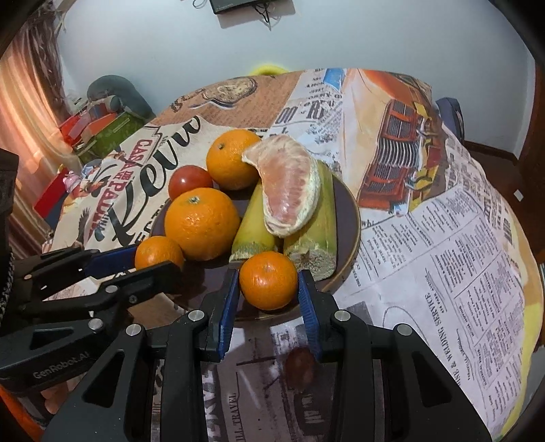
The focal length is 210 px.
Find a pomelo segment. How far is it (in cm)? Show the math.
Pixel: (286, 168)
Opposite edges: (263, 191), (318, 172)
Apparent size = √((318 - 263)² + (191 - 172)²) = 58 px
Real size ≈ 3.9 cm
Distance from the camera = focal length × real size / apparent size = 210 × 3.9 / 58 = 14.1 cm
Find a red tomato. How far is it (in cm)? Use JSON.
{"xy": [190, 177], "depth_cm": 19.2}
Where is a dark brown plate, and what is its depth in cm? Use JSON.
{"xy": [203, 278], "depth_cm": 16.2}
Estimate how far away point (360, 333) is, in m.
0.065
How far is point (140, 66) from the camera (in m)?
0.933
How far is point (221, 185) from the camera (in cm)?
20.7
